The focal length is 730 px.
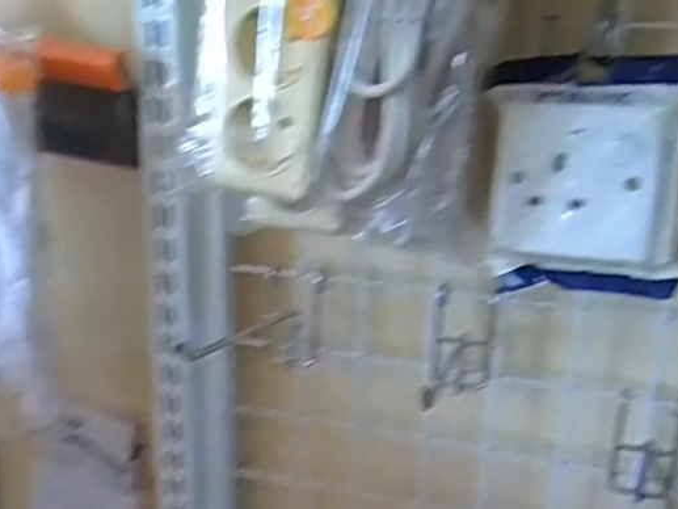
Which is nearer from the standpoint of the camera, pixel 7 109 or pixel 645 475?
pixel 7 109

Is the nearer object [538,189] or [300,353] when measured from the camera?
[538,189]

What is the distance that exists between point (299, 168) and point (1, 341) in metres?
0.265

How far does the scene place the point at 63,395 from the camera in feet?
2.216

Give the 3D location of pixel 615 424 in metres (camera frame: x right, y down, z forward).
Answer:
(0.186, 0.115, 0.506)

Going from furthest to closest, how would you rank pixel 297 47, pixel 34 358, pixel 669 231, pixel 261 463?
pixel 261 463, pixel 34 358, pixel 669 231, pixel 297 47

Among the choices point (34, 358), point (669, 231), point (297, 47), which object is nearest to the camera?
point (297, 47)

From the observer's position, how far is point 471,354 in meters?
0.515

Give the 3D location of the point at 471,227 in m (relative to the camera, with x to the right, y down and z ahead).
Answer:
(0.080, -0.016, 0.450)

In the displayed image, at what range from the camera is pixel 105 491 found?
0.690 meters

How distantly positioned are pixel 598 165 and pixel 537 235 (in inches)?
1.96

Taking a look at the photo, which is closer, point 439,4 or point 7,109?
point 439,4

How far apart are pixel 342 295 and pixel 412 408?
97mm

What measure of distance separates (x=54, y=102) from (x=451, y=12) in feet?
1.525

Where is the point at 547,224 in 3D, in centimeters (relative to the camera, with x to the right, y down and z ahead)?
(11.7, -1.7, 41.9)

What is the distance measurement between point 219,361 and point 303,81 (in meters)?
0.278

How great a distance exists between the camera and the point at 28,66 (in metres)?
0.434

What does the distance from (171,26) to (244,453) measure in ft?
1.115

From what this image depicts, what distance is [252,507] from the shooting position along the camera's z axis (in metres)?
0.621

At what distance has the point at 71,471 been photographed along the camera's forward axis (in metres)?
0.694

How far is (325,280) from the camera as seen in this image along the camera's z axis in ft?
1.776

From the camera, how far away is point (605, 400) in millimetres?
507

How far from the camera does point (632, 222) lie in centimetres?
40.7
